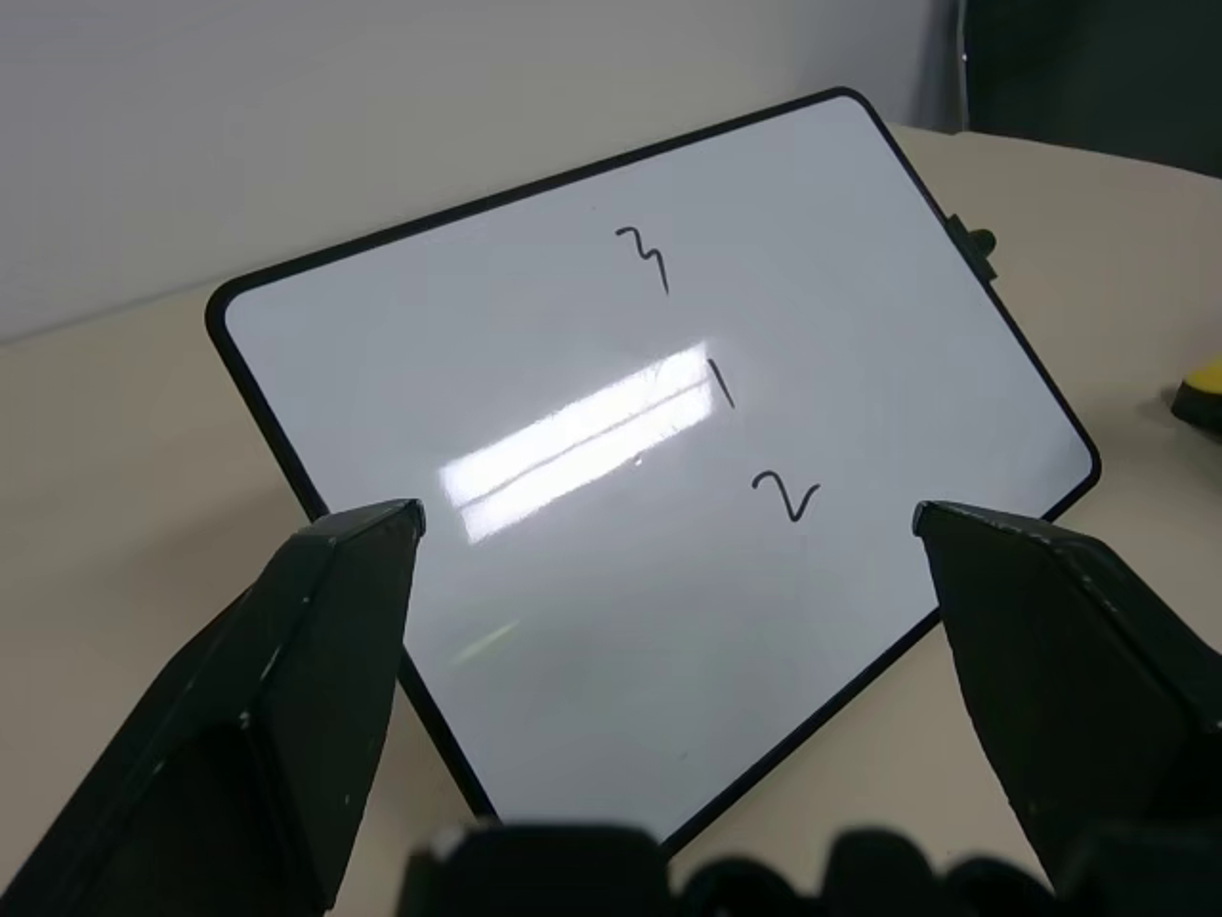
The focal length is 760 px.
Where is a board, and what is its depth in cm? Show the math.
Position in the image: (535, 346)
Endpoints: (534, 181), (831, 715)
Span in pixels = sqrt((831 - 534)**2 + (715 - 181)**2) = 611 px
Physical span ~ 19.3 cm
Depth = focal length * physical span / span in pixels = 760 * 19.3 / 611 = 24.0 cm
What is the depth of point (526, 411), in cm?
21.9
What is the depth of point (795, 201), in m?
0.28
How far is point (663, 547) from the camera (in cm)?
22.5
